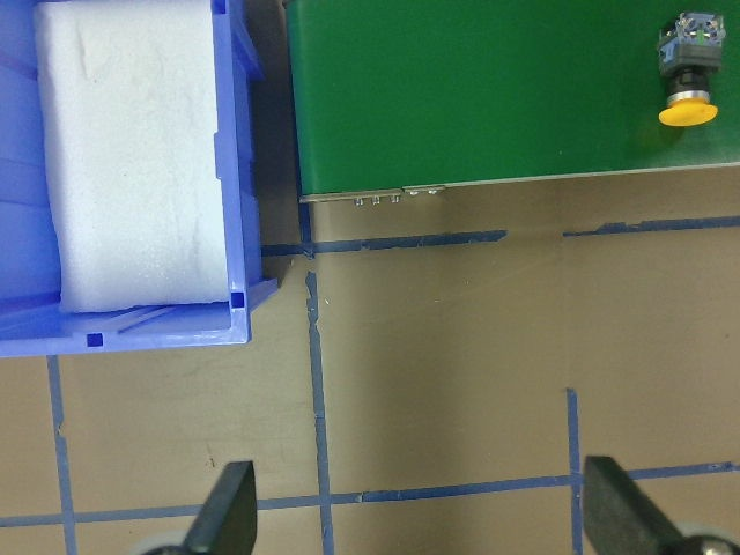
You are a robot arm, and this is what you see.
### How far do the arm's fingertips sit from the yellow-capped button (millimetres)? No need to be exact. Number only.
382

